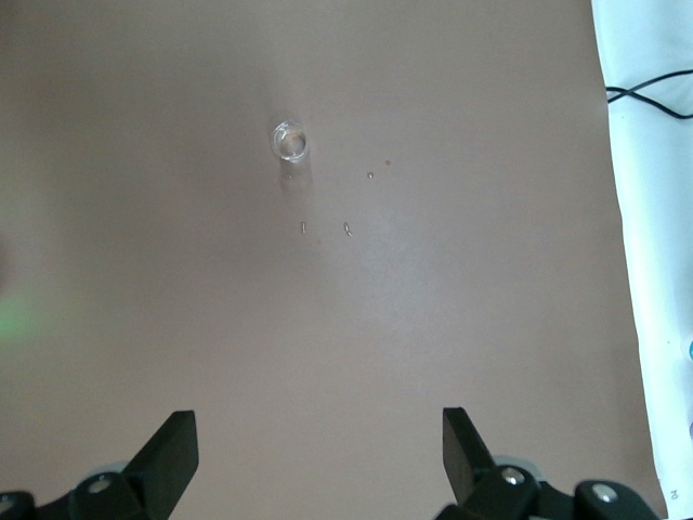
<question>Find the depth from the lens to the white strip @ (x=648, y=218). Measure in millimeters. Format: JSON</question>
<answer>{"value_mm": 653}</answer>
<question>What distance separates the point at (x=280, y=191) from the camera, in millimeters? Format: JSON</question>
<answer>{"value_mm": 633}</answer>
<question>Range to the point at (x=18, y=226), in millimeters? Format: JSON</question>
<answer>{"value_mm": 628}</answer>
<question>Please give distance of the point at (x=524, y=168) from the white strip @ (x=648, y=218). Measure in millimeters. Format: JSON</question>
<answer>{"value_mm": 215}</answer>
